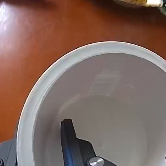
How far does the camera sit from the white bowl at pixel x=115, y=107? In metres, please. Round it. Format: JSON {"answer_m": 0.13}
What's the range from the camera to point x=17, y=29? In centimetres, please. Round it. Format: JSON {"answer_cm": 32}
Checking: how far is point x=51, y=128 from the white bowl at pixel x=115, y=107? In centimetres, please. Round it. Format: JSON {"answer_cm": 5}
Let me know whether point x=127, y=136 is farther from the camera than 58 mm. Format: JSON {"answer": true}
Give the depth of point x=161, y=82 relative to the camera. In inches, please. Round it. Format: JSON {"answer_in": 5}
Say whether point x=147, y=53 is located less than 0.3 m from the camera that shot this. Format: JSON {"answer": true}
